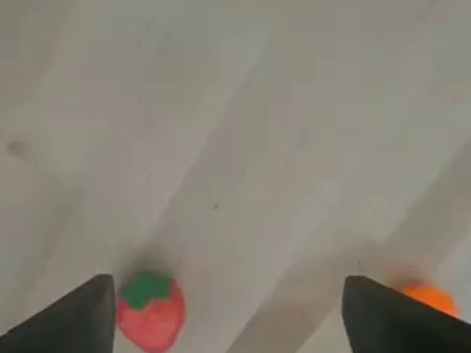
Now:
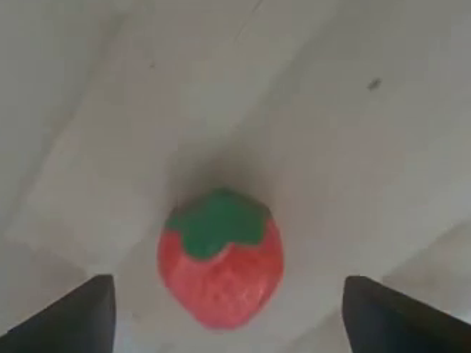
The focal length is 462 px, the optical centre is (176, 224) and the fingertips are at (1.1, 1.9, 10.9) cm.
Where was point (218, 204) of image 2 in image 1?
[144, 278]
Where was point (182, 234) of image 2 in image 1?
[126, 296]
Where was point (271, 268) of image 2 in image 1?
[178, 312]
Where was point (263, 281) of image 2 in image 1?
[175, 319]
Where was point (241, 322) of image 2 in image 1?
[165, 347]
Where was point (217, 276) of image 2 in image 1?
[147, 319]
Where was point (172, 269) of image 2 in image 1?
[122, 317]
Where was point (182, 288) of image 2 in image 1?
[128, 327]
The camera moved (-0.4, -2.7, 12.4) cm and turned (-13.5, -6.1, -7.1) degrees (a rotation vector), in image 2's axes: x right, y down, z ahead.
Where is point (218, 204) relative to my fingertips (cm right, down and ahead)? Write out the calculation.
In image 1: (144, 278)
Lens distortion: small
With the camera's turn undone = (144, 278) rotated by (13.5, 6.1, 7.1) degrees = (194, 168)
Parallax in y = 168 - 204 = -36 px
Pixels from centre = 168 - 224 = -56 px
Depth = (focal length · move down - pixels from centre · move ahead) / parallax = (462 · (-2.7) - (-56) · 12.4) / (-36) = (-1247.4 - (-694.4)) / (-36) = -553 / (-36) = 15.4 cm
Right of the camera = (x - centre x) · depth / focal length = (218 - 176) · 15.4 / 462 = 1.4 cm
Down from the camera = (y - centre y) · depth / focal length = (204 - 224) · 15.4 / 462 = -0.7 cm
From the fingertips = (right, down, depth) - fingertips = (1.4, -0.7, 15.4) - (1.1, 1.9, 10.9) = (0.3, -2.6, 4.5) cm
Is that point where the fingertips would close? no
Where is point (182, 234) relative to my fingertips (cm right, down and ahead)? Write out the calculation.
In image 1: (126, 296)
Lens distortion: small
With the camera's turn undone = (126, 296) rotated by (13.5, 6.1, 7.1) degrees = (174, 183)
Parallax in y = 183 - 234 = -51 px
Pixels from centre = 183 - 224 = -41 px
Depth = (focal length · move down - pixels from centre · move ahead) / parallax = (462 · (-2.7) - (-41) · 12.4) / (-51) = (-1247.4 - (-508.4)) / (-51) = -739 / (-51) = 14.5 cm
Right of the camera = (x - centre x) · depth / focal length = (182 - 176) · 14.5 / 462 = 0.2 cm
Down from the camera = (y - centre y) · depth / focal length = (234 - 224) · 14.5 / 462 = 0.3 cm
From the fingertips = (right, down, depth) - fingertips = (0.2, 0.3, 14.5) - (1.1, 1.9, 10.9) = (-0.9, -1.6, 3.6) cm
Is that point where the fingertips would close? no
